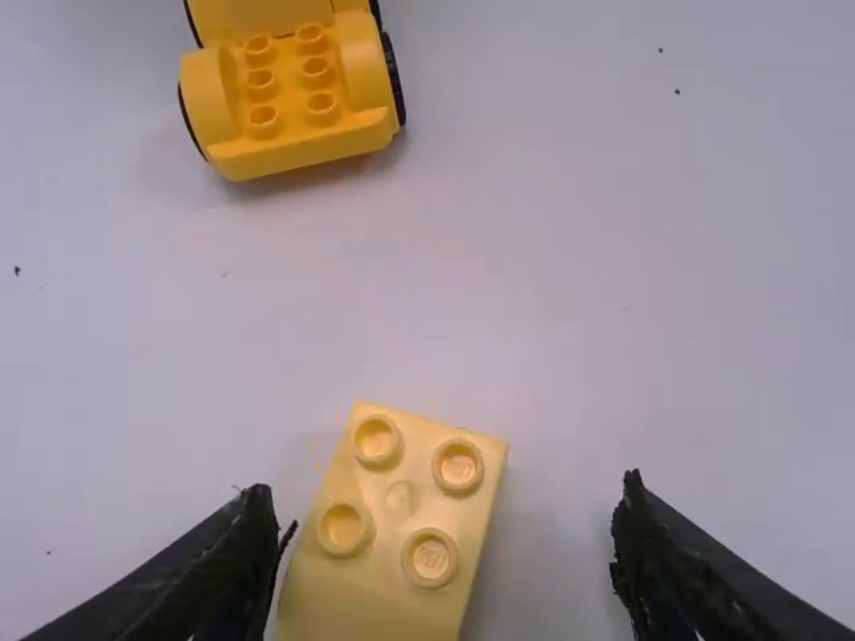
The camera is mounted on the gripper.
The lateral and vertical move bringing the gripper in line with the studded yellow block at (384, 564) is 0.4 inches left and 0.2 inches down.
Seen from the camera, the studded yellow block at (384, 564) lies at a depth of 3.5 inches.
